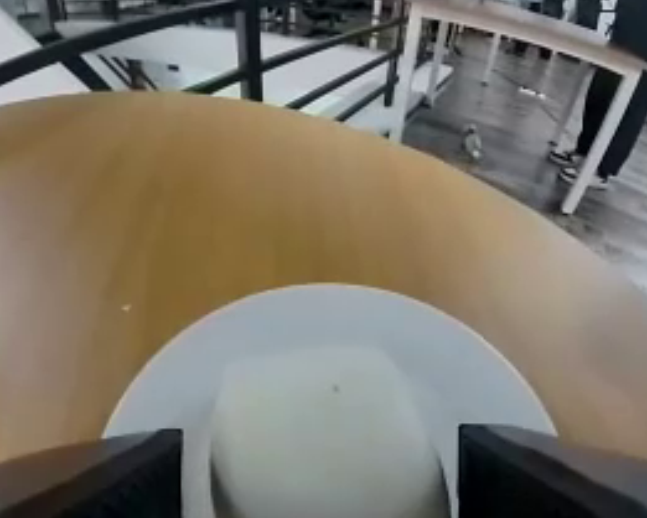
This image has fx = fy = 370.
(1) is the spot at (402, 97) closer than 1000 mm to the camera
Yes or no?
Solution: no
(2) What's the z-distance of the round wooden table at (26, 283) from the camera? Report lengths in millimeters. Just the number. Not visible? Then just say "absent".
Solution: 154
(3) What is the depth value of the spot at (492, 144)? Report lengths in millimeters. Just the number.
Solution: 2192
